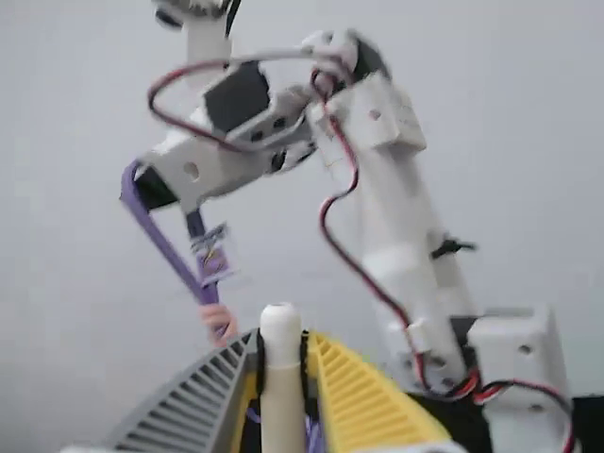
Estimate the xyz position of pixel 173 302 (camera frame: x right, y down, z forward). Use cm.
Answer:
(-29.3, 19.8, 105.9)

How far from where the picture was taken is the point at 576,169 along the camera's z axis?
2.134 feet

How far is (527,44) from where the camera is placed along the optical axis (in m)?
0.664

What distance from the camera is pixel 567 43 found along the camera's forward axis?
0.645 meters

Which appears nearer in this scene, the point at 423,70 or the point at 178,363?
the point at 423,70

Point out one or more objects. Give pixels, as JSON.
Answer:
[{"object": "white stick", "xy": [280, 369]}]

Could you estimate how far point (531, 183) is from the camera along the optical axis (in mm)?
676

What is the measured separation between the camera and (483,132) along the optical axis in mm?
696

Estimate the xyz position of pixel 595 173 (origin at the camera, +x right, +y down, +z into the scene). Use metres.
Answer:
(0.454, -0.073, 0.641)

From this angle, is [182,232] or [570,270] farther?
[182,232]

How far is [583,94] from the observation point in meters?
0.643

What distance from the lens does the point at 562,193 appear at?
66.1 centimetres

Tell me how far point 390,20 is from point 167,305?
0.803 metres

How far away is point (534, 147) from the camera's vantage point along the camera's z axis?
67.0 centimetres

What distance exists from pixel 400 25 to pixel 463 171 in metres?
0.269

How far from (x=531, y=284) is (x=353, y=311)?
300 millimetres

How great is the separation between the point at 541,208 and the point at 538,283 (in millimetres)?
123
